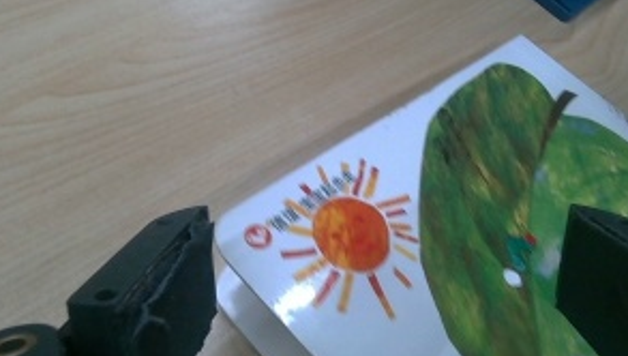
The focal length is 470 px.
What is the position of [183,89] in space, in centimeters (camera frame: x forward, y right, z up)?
(19.3, -5.2, 3.6)

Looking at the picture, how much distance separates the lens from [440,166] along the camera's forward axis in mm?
149

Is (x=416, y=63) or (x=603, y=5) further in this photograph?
(x=603, y=5)

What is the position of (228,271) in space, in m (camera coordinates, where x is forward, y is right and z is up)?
(0.156, -0.029, -0.031)

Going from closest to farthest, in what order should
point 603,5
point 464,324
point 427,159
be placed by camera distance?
1. point 464,324
2. point 427,159
3. point 603,5

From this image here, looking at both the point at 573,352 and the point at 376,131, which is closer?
the point at 573,352

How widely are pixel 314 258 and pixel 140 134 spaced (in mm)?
94

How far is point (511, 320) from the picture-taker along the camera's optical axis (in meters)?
0.123

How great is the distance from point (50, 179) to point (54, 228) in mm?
19

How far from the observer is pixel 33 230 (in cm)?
15.6

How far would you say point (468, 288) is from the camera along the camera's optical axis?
126 mm

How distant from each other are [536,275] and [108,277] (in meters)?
0.117

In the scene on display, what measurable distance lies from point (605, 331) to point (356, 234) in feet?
0.216

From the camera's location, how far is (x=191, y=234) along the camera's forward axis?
0.087m

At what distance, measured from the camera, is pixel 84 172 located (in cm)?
16.8

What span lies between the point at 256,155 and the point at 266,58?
50 millimetres

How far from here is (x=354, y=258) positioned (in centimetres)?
12.5

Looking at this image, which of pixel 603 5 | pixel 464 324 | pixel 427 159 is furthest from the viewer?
pixel 603 5

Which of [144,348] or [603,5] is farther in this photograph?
[603,5]

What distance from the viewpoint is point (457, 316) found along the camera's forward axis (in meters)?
0.121

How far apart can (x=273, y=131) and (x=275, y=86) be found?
2.3 cm

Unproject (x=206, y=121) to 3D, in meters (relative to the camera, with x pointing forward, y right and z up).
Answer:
(0.186, -0.042, 0.022)

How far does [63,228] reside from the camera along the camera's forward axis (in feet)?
0.516
